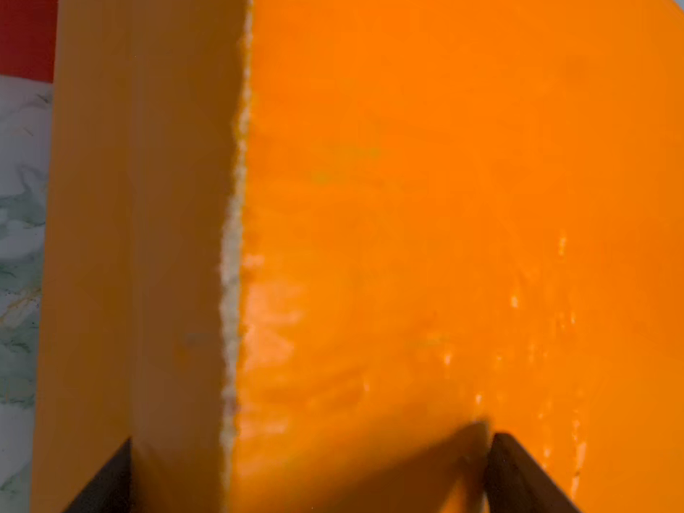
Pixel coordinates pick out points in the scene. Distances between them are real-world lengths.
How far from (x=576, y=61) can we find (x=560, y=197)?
0.106 feet

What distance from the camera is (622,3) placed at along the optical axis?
0.137 metres

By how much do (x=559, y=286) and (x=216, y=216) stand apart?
8.7cm

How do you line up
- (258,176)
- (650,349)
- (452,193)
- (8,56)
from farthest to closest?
(8,56)
(650,349)
(452,193)
(258,176)

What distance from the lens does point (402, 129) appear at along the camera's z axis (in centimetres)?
7.3

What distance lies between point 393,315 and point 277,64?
0.040 metres

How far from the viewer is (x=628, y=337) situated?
5.89 inches

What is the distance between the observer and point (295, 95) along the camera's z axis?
0.059 m

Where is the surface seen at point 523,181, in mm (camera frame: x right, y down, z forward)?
(37, -15, 102)

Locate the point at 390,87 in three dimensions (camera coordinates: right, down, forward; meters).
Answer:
(0.007, -0.024, 0.070)

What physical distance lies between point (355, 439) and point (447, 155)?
4.5cm

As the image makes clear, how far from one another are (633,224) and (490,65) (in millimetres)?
87

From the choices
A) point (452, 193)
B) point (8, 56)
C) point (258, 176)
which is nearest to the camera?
point (258, 176)

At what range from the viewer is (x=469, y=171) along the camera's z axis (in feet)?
0.287

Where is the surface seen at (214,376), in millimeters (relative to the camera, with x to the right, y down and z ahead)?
(-17, 14, 65)

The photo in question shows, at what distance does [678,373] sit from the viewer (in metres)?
0.186

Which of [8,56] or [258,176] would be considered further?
[8,56]

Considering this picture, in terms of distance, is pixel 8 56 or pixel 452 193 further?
pixel 8 56

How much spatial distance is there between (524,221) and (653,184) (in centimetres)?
8.7

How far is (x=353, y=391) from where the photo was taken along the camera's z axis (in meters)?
0.076

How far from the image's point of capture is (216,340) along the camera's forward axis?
0.064 metres

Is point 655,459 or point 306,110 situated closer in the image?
point 306,110

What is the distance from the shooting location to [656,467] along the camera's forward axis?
169 mm
